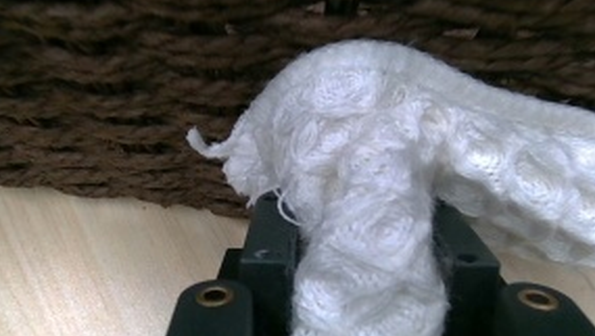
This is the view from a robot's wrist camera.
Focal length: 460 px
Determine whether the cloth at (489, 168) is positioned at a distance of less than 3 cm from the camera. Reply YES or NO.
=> NO.
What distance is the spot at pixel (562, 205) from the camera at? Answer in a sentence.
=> Measured from the camera, the spot at pixel (562, 205) is 8.0 cm away.
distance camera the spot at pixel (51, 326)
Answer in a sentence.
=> The distance between the camera and the spot at pixel (51, 326) comes out to 13.9 cm.
